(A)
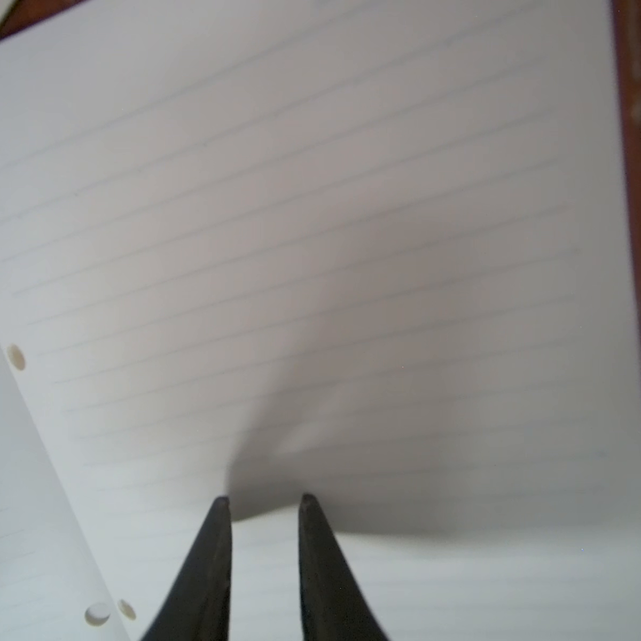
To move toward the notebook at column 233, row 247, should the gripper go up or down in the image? up
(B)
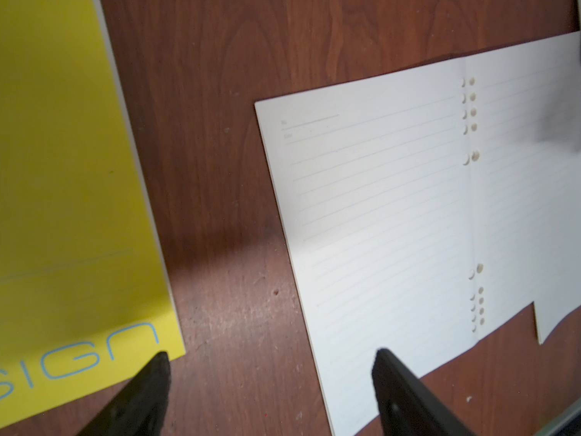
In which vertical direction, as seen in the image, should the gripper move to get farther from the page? down
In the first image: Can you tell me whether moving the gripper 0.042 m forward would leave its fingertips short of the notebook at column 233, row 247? No
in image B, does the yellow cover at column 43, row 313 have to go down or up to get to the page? up
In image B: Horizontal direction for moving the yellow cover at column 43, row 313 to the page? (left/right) right
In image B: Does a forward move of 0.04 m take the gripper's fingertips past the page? No
